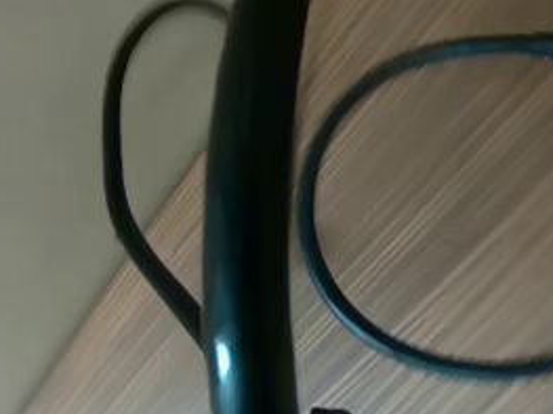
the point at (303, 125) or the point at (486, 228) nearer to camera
The point at (486, 228) is closer.
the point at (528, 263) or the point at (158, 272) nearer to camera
The point at (528, 263) is closer.
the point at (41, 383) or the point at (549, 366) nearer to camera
The point at (549, 366) is closer.
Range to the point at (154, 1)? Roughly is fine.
I'd say 0.26 meters.
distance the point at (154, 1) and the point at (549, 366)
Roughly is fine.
Around 0.20 meters, point to point.
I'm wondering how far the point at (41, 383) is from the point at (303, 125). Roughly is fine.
Close to 0.21 meters.
